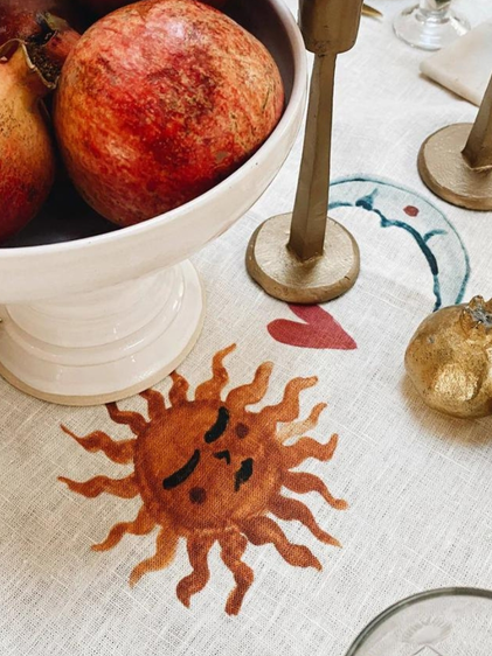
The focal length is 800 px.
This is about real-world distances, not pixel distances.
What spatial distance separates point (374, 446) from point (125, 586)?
0.13 m

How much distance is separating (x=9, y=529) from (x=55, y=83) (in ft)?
0.64

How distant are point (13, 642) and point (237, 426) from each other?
0.13m

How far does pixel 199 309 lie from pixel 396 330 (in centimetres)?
11

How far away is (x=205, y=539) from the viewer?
1.18 ft

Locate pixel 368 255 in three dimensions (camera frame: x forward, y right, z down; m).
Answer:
(0.46, 0.07, -0.04)

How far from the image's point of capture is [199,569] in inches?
13.8

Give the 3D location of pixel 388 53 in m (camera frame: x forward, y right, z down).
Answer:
(0.56, 0.10, -0.20)

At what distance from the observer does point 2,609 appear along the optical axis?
34cm

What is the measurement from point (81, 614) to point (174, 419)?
0.10 m

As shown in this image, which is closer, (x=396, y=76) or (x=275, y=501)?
(x=275, y=501)

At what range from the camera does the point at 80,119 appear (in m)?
0.30

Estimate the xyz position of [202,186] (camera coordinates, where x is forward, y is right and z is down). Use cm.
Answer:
(30, -2, -5)

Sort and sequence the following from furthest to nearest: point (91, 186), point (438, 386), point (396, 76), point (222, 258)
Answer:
point (396, 76) > point (222, 258) > point (438, 386) > point (91, 186)

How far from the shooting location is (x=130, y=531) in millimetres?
362

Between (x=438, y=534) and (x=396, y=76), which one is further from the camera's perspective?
(x=396, y=76)

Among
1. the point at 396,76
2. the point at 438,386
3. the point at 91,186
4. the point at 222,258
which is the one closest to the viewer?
the point at 91,186

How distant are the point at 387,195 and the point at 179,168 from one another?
223 millimetres

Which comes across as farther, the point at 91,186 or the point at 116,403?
the point at 116,403

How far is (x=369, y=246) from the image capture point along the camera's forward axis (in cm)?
46

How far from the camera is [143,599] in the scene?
34 cm

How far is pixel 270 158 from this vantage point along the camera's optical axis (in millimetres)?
304

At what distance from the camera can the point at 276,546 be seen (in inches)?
14.0
